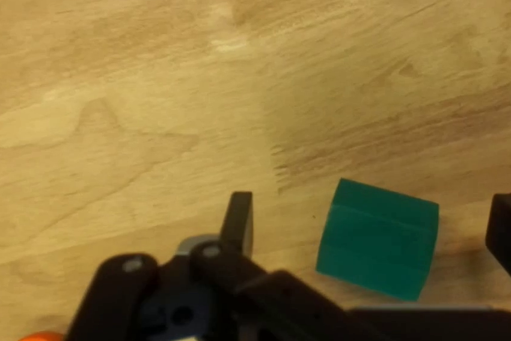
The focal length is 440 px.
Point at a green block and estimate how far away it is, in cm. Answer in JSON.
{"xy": [380, 233], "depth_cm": 15.4}
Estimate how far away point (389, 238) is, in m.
0.153
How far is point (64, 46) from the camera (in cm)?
23.5
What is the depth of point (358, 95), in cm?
20.4
